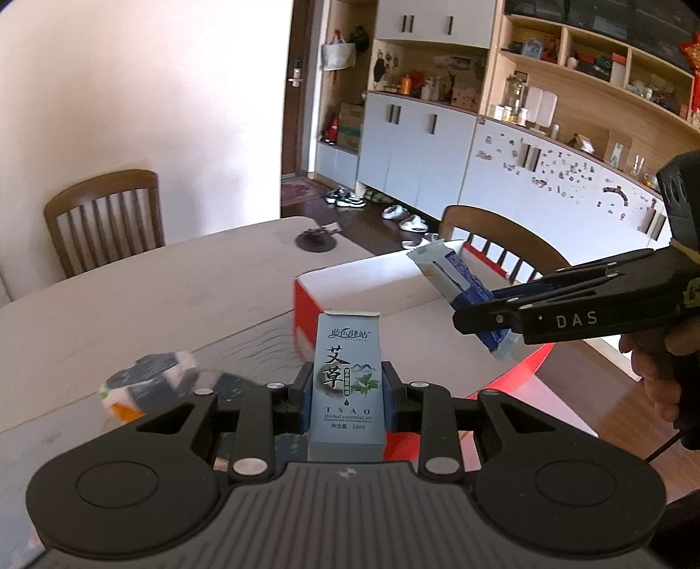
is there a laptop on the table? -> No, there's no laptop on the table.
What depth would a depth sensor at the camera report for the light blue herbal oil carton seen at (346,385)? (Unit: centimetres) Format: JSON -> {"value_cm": 12.5}
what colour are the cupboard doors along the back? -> white
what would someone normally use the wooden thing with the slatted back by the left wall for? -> It's a chair, used for sitting on.
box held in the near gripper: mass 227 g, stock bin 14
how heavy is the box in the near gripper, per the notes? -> 227 g
